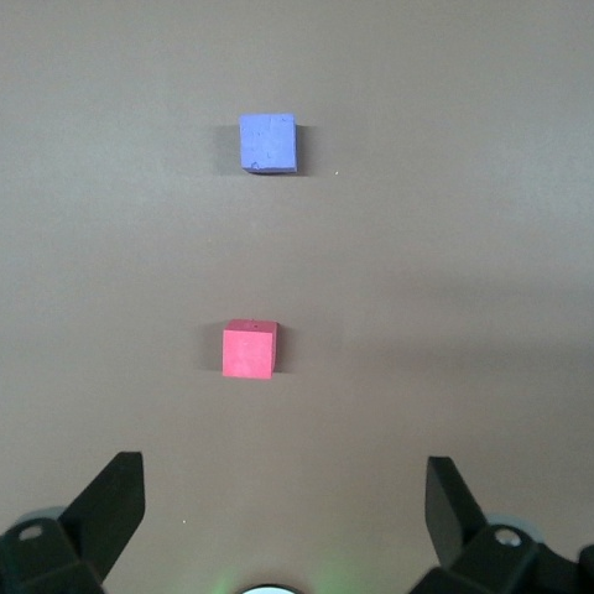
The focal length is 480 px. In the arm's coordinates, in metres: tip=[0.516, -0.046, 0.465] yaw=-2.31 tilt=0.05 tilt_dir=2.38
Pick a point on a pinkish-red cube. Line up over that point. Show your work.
Pinkish-red cube: pixel (250, 339)
Going straight down, the gripper lands at: (308, 301)
Error right in the picture ≈ -0.070 m
Error up in the picture ≈ -0.039 m
Picture right, in the arm's axes = (cos(yaw), sin(yaw)) = (cos(-2.31), sin(-2.31)) = (-0.674, -0.739)
Picture up, in the arm's axes = (-sin(yaw), cos(yaw)) = (0.739, -0.674)
Move = error right · picture right + error up · picture up = -0.070 · (-0.674, -0.739) + (-0.039) · (0.739, -0.674) = (0.018, 0.078) m
Goal = tip + move = (0.516, -0.046) + (0.018, 0.078) = (0.534, 0.032) m
Length of the move = √(0.018² + 0.078²) = 0.080 m
Already lined up (within 0.02 m)? 0.080 ≥ 0.02, so no
